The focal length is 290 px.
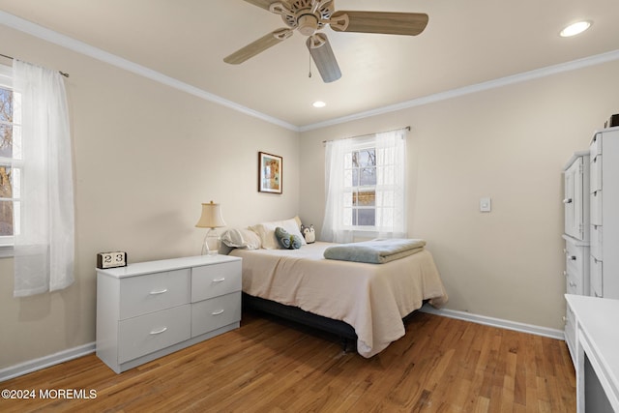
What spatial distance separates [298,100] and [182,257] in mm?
2159

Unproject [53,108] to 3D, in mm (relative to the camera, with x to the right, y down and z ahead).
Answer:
(-1873, -715, 2148)

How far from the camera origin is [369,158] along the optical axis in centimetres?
386

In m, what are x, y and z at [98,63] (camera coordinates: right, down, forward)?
(-1.74, -1.18, 2.42)

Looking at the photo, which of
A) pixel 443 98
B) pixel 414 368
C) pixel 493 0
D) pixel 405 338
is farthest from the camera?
pixel 443 98

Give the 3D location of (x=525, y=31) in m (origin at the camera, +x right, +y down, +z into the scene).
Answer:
(1.55, -1.26, 2.11)

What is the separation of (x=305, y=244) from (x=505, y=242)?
2.17 metres

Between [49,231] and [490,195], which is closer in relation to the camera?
[49,231]

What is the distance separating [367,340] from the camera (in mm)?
2059

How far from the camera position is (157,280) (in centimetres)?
227

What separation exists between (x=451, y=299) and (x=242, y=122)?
10.5ft

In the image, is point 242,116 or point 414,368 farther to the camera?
point 242,116

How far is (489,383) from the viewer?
1940 millimetres

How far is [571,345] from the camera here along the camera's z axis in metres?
2.22

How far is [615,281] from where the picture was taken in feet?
5.64

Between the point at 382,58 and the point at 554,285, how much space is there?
100 inches

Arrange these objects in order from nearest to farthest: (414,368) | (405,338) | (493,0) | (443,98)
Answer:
1. (493,0)
2. (414,368)
3. (405,338)
4. (443,98)

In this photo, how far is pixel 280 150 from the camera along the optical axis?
4.26m

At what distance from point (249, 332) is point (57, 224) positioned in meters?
1.76

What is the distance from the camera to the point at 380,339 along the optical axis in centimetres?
211

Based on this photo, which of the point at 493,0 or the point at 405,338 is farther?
the point at 405,338

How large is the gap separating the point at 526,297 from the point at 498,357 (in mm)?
815

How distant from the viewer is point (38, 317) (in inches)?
83.0
